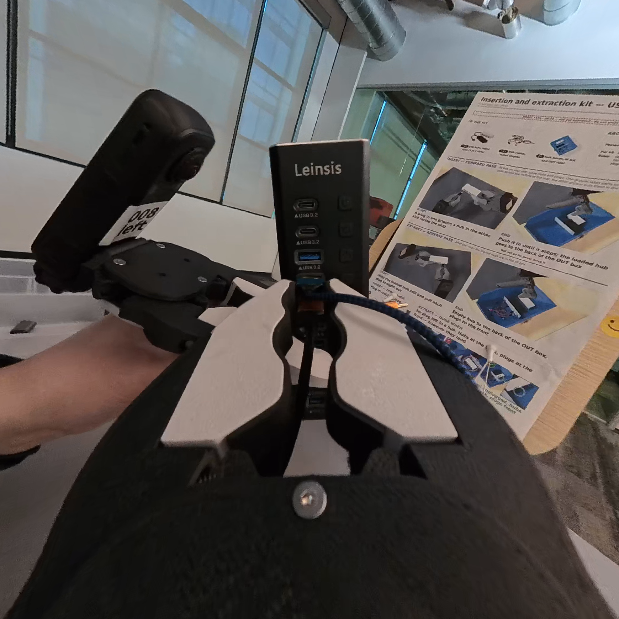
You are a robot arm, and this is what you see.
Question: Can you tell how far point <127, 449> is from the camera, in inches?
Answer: 2.5 inches.

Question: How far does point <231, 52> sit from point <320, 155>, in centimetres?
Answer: 333.7 centimetres.

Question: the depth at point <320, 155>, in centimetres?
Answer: 14.0 centimetres.

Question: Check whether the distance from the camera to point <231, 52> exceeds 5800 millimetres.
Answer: No.

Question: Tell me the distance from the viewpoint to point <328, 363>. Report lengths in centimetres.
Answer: 16.8 centimetres.

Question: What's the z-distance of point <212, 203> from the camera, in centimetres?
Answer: 294.7 centimetres.

